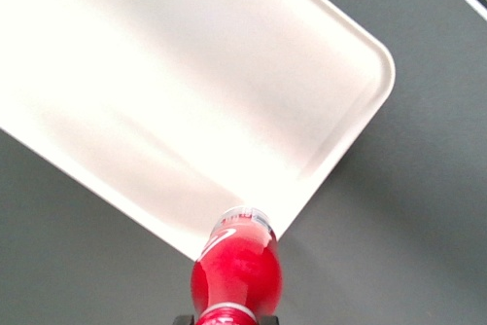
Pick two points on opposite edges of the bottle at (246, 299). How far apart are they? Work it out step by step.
Physical size ≈ 4.1 cm
Endpoints: (192, 298), (278, 300)
Size in the image = √((278 − 192)² + (300 − 298)²) = 86 px
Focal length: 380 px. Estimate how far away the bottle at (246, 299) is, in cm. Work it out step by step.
Depth = focal length × physical size ÷ size in the image = 380 × 4.1 ÷ 86 = 18.1 cm
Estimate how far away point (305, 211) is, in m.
0.364
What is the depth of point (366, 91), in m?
0.338
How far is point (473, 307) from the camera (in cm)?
38.4
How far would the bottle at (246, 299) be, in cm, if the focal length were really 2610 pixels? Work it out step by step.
Depth = focal length × physical size ÷ size in the image = 2610 × 4.1 ÷ 86 = 124.4 cm
